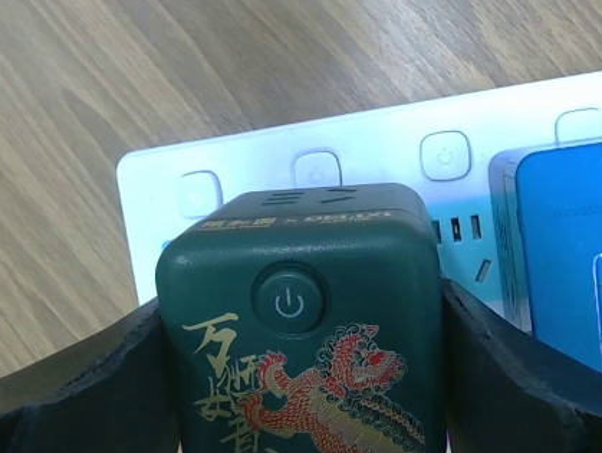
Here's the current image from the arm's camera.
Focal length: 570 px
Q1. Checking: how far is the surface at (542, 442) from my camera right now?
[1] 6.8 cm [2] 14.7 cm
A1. [1] 6.8 cm

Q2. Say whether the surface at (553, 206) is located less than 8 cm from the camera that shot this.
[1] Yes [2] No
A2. [2] No

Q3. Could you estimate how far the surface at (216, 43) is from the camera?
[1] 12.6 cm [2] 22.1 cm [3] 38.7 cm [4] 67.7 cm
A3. [2] 22.1 cm

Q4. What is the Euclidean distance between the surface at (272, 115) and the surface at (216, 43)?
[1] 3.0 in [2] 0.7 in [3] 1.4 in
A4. [3] 1.4 in

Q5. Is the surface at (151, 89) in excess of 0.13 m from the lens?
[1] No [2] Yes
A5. [2] Yes

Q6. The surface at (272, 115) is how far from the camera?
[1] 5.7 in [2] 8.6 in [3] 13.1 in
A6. [2] 8.6 in

